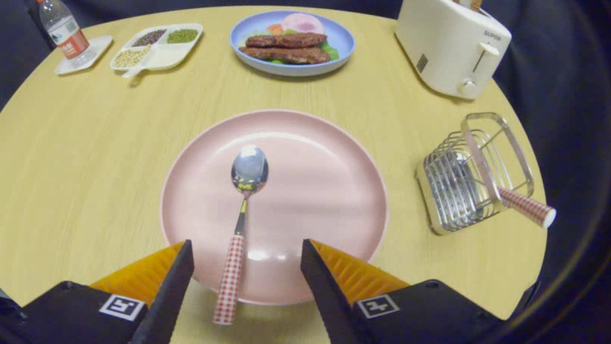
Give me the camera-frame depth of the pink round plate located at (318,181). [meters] 0.237 meters.
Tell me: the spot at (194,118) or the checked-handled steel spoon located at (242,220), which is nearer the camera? The checked-handled steel spoon located at (242,220).
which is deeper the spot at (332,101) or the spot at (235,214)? The spot at (332,101).
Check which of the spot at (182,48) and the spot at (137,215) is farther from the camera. The spot at (182,48).
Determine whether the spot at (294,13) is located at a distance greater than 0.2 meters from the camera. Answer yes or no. Yes.
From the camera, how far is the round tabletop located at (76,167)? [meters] 0.207 meters.
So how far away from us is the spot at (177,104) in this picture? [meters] 0.271 meters.
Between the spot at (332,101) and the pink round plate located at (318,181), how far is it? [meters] 0.133 meters.
